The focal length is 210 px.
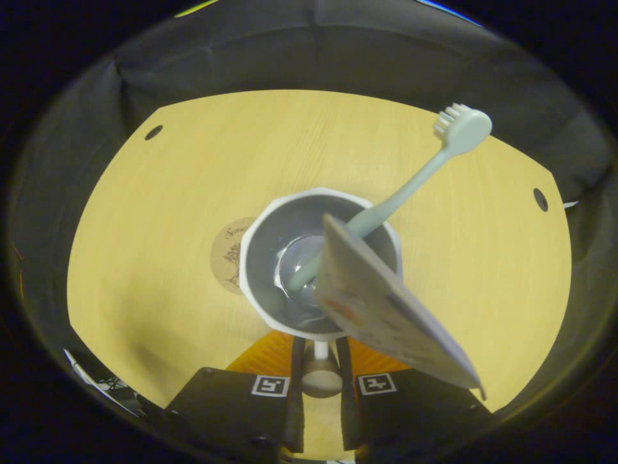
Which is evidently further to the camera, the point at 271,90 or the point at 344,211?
the point at 271,90

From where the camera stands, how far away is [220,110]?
34.1 cm

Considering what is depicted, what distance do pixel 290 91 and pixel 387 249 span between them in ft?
1.412

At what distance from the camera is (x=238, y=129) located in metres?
0.305

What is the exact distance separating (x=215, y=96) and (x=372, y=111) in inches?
15.47

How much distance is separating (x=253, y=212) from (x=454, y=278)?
0.838ft

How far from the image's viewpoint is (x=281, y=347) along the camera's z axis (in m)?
0.099

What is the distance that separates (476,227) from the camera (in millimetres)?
206

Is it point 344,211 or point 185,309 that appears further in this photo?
point 185,309

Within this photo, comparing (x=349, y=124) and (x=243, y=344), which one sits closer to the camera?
(x=243, y=344)

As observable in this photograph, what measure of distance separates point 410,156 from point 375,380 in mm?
297

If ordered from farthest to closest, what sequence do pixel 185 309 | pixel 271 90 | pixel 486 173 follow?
1. pixel 271 90
2. pixel 486 173
3. pixel 185 309

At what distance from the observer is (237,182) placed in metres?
0.261

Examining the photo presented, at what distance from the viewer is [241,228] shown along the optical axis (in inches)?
9.19

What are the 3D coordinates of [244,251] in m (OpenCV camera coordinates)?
(-0.031, 0.010, 0.095)

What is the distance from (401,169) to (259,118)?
0.853ft

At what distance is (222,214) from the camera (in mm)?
246

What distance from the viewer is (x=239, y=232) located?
23.2 centimetres

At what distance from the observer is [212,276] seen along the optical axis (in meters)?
0.220

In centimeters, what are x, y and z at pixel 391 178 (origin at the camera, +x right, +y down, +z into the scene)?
(10.5, -7.8, 24.2)

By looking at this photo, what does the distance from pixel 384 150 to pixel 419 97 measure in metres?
0.220

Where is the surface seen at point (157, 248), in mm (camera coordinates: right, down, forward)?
(-221, 25, 240)

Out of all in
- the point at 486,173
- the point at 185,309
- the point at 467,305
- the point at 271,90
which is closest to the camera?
the point at 467,305
